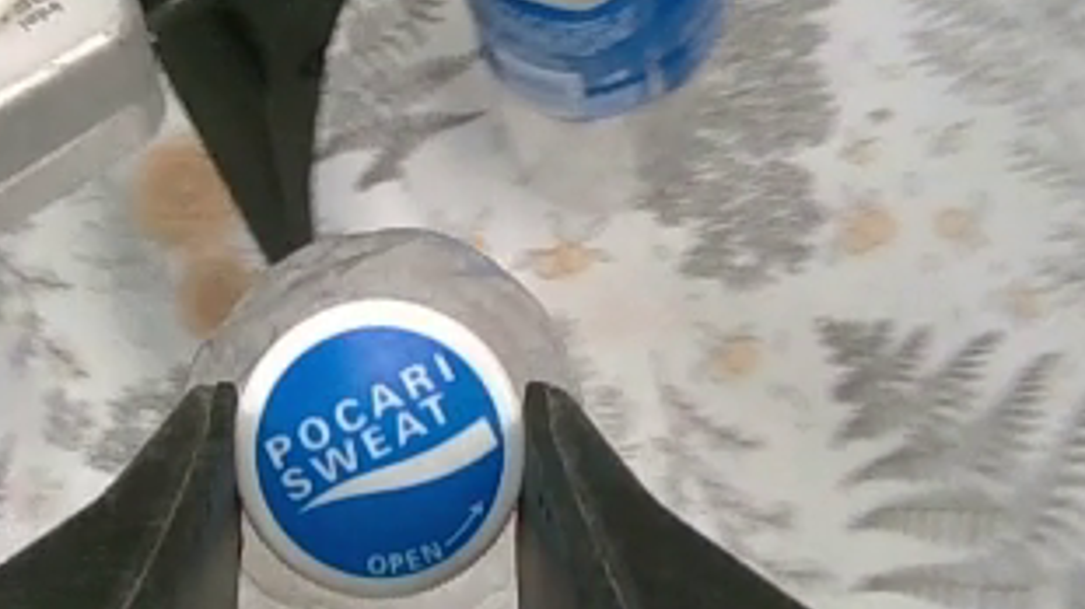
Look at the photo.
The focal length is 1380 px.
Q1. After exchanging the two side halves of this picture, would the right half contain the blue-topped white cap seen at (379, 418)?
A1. yes

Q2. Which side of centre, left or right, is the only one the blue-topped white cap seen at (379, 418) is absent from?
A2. right

